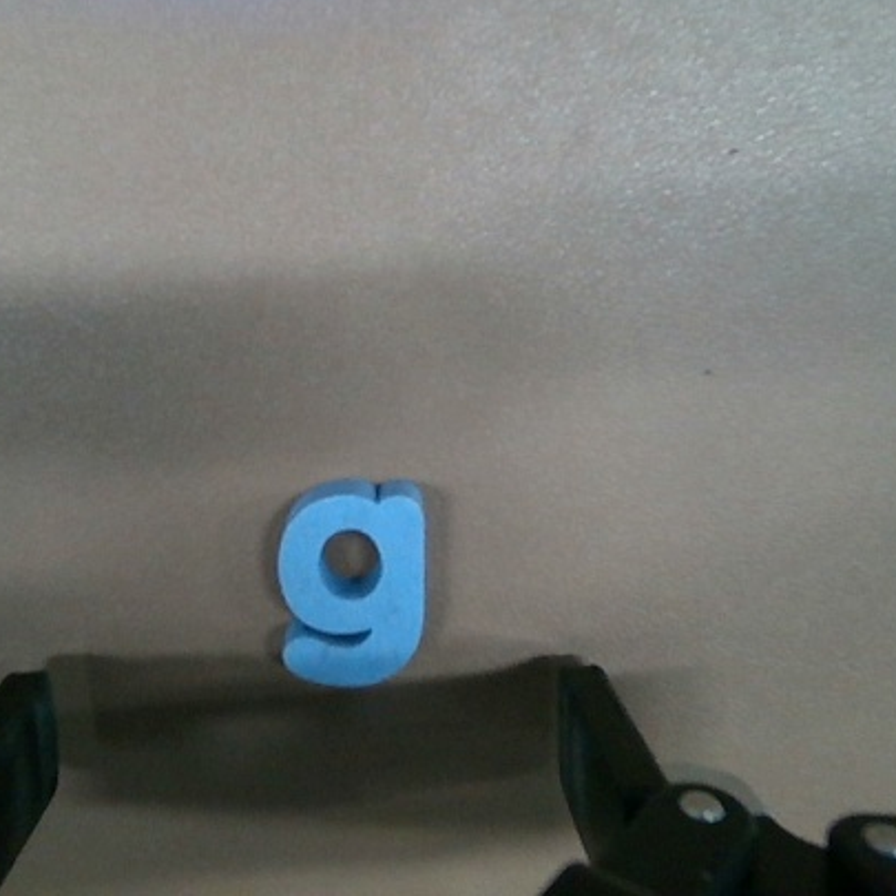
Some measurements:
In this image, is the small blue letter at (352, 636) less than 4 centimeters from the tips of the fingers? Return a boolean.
True
